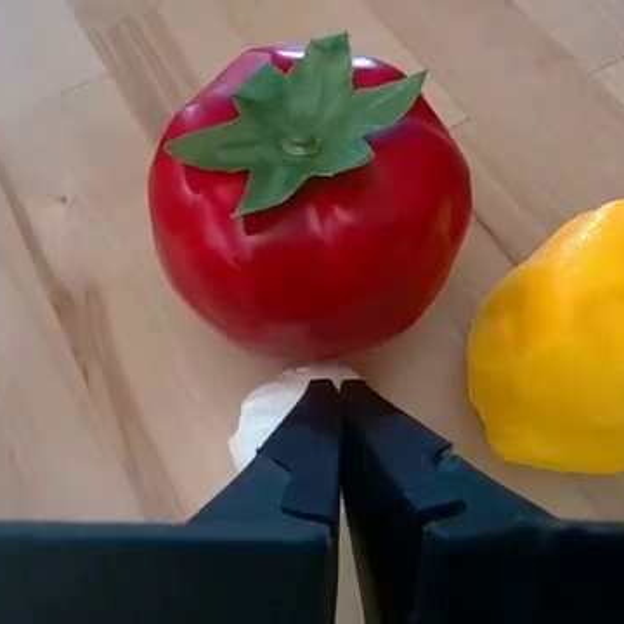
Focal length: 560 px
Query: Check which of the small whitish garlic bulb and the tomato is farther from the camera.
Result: small whitish garlic bulb
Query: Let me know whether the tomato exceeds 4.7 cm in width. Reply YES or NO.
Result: YES
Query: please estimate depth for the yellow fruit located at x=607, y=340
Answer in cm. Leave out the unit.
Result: 10.4
